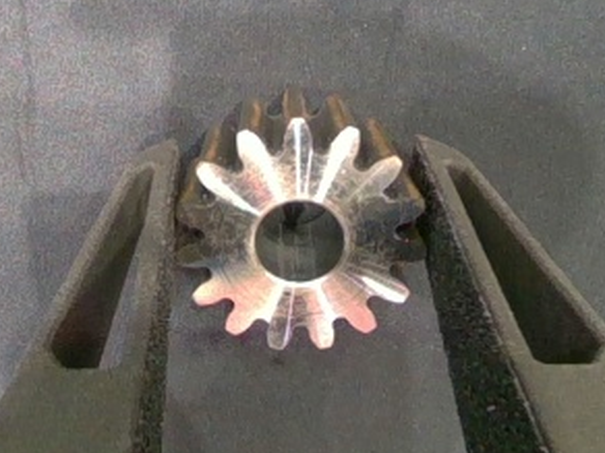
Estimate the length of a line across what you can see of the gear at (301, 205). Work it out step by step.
True size ≈ 4.2 cm
Opposite edges: (301, 94), (301, 325)
Size in the image = 325 - 94 = 231 px
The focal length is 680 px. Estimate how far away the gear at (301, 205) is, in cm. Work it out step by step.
Distance from the camera = focal length * true size / size in the image = 680 * 4.2 / 231 = 12.4 cm
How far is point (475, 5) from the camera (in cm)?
12.0
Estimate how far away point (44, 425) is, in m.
0.069
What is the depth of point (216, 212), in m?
0.112
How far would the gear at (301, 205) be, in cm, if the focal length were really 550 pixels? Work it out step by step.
Distance from the camera = focal length * true size / size in the image = 550 * 4.2 / 231 = 10.0 cm
